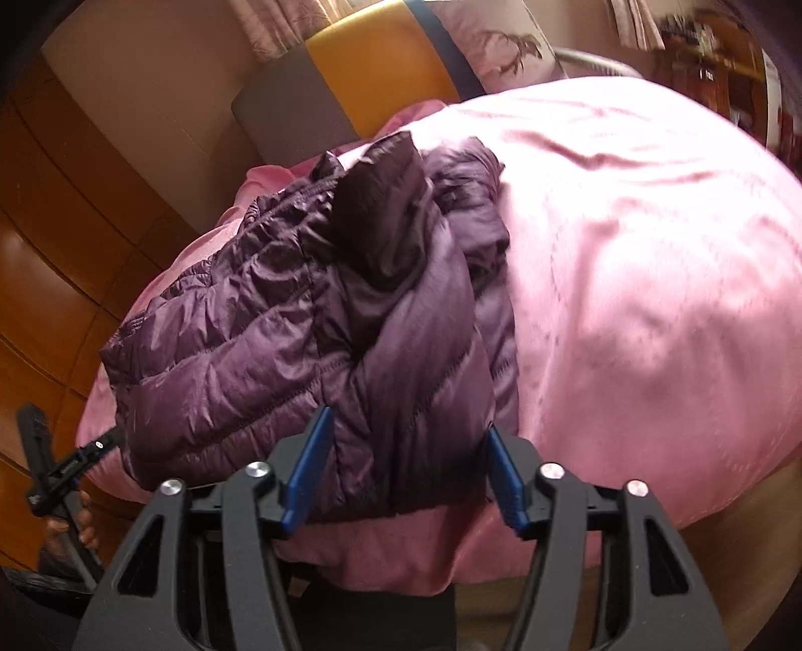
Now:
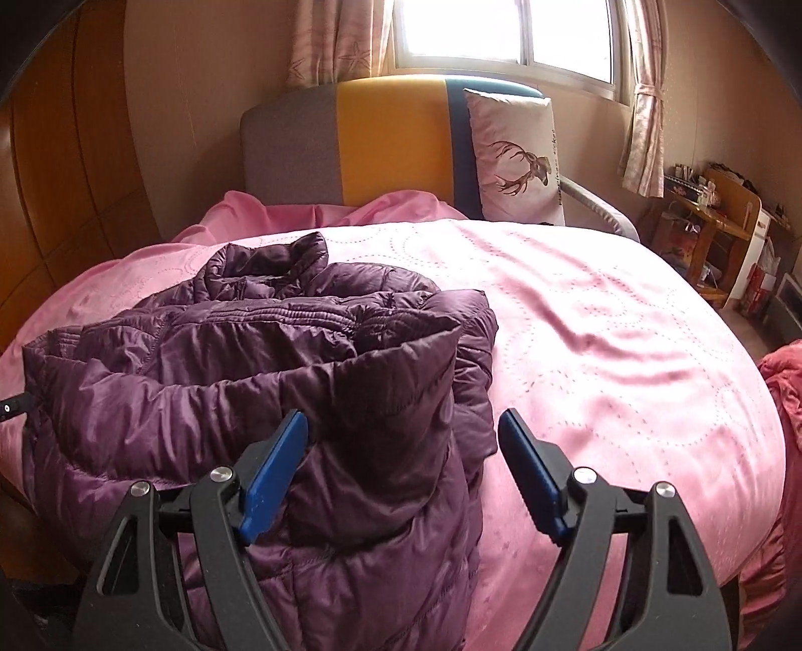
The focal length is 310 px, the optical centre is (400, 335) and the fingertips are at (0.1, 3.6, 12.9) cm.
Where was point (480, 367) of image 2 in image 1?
[479, 184]
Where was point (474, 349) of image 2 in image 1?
[471, 174]
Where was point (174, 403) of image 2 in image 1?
[219, 291]
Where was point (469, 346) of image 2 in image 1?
[466, 173]
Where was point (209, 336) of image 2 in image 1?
[245, 242]
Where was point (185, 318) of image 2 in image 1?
[227, 245]
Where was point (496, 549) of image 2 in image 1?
[537, 342]
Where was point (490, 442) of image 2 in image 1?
[498, 229]
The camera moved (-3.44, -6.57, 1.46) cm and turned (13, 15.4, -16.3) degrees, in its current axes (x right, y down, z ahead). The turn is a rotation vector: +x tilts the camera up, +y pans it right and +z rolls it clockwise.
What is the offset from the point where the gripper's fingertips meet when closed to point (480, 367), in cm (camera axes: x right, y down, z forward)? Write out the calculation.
In image 1: (479, 184)
Lens distortion: too large to triangulate
Depth by eye ≈ 19.9 cm
Right of the camera ≈ 5.3 cm
Down from the camera ≈ 2.1 cm
Offset = (right, down, depth) - fingertips = (5.3, 2.1, 19.9) - (0.1, 3.6, 12.9) = (5.2, -1.5, 7.0) cm
Would closing now pinch that exact spot? no
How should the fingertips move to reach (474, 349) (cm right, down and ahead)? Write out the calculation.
In image 1: (471, 174)
Lens distortion: too large to triangulate
Depth by eye ≈ 20.5 cm
Right of the camera = (x - centre x) × depth / focal length = (474 - 400) × 20.5 / 310 = 4.9 cm
Down from the camera = (y - centre y) × depth / focal length = (349 - 335) × 20.5 / 310 = 0.9 cm
Offset = (right, down, depth) - fingertips = (4.9, 0.9, 20.5) - (0.1, 3.6, 12.9) = (4.8, -2.7, 7.6) cm
Would closing now pinch that exact spot? no
